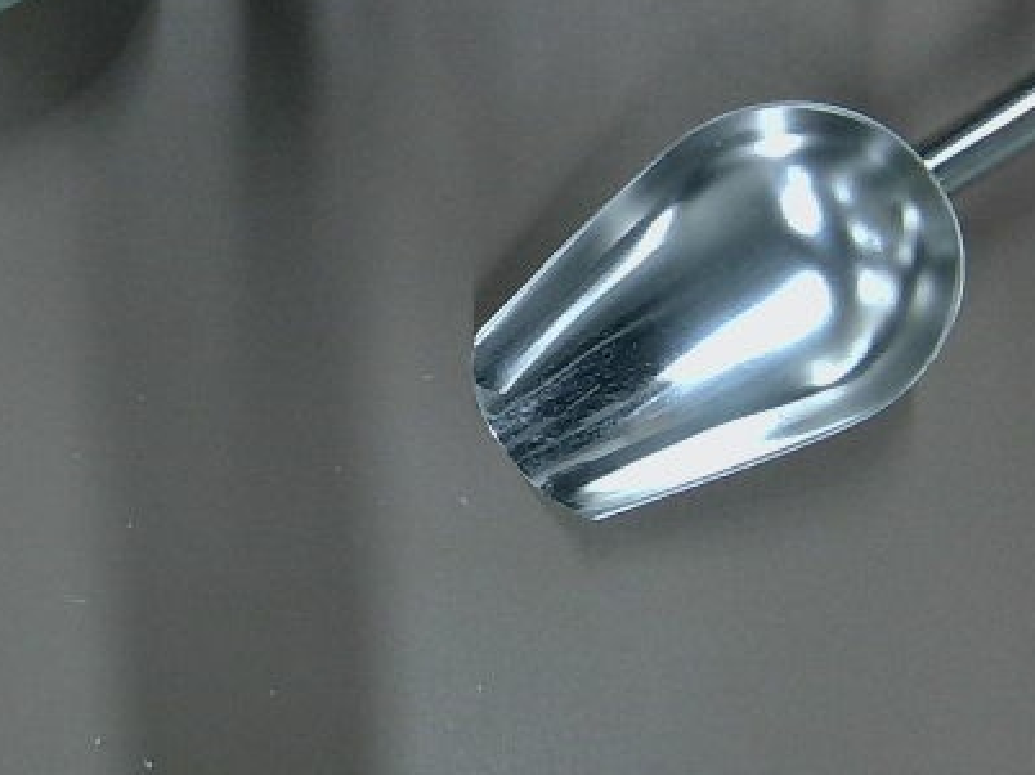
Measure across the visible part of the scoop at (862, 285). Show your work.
Real span ≈ 9.0 cm
Edge pixels: (791, 105), (905, 392)
Span in pixels = sqrt((905 - 791)^2 + (392 - 105)^2) = 309 px
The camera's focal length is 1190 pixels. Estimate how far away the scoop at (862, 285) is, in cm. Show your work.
Distance from the camera = focal length * real span / span in pixels = 1190 * 9.0 / 309 = 34.7 cm
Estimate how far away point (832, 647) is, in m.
0.383
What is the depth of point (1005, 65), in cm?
37.0
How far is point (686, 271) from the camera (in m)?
0.365
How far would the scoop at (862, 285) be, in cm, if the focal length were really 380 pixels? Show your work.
Distance from the camera = focal length * real span / span in pixels = 380 * 9.0 / 309 = 11.1 cm
